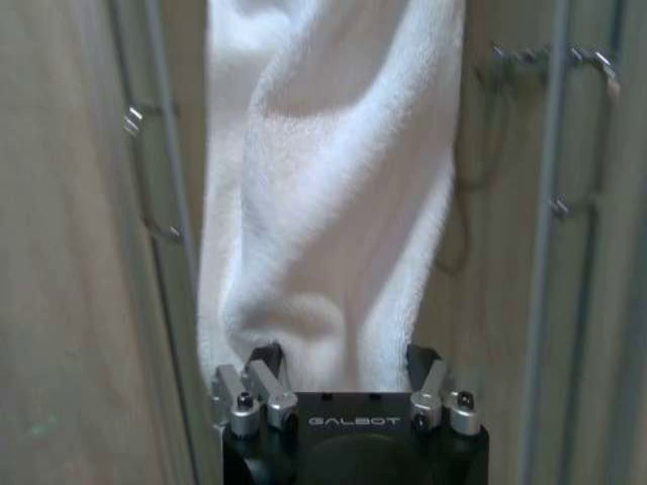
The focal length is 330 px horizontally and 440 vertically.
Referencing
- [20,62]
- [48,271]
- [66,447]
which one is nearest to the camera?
[20,62]

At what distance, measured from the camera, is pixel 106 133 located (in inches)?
10.72

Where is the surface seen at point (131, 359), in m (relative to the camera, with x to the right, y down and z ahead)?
(-0.191, 0.081, 0.316)

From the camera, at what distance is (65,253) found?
29.2 cm

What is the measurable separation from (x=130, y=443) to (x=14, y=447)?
11.7cm

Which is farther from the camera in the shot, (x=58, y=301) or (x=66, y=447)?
(x=66, y=447)

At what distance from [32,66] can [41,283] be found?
139 mm

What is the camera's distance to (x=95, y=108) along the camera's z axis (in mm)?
272

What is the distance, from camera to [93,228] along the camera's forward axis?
0.289 metres

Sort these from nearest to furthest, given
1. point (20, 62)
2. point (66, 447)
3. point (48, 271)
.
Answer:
point (20, 62), point (48, 271), point (66, 447)

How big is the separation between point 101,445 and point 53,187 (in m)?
0.199

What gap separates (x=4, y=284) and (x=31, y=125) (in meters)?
0.113

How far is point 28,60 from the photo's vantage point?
266mm

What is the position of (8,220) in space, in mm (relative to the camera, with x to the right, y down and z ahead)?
(-280, -17, 285)

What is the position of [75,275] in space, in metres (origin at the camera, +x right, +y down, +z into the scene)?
(-0.231, 0.019, 0.296)

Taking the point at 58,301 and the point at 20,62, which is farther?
the point at 58,301

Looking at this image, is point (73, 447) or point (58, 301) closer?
point (58, 301)

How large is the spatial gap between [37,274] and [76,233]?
4.7 cm

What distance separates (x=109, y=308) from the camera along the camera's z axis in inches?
11.97

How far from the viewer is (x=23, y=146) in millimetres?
276

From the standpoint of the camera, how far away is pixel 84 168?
27.9 centimetres

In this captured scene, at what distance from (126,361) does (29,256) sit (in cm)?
10.7

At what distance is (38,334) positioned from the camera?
306mm
